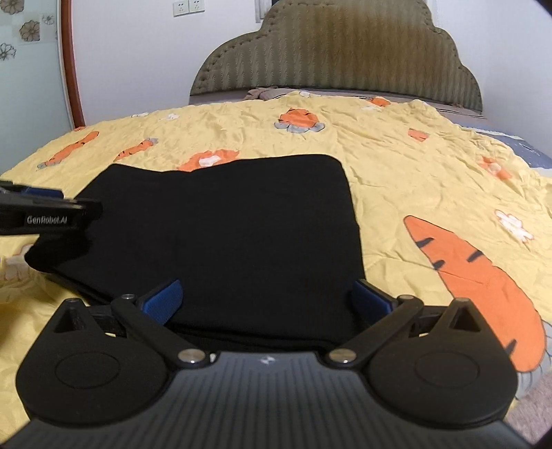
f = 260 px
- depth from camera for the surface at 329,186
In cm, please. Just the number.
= 24.5
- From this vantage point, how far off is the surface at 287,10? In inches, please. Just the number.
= 40.4
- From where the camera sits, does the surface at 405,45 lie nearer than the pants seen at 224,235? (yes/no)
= No.
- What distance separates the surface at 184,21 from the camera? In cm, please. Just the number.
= 103.0
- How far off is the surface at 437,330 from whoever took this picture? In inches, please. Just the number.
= 2.4
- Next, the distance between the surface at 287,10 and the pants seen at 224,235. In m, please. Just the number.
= 1.419
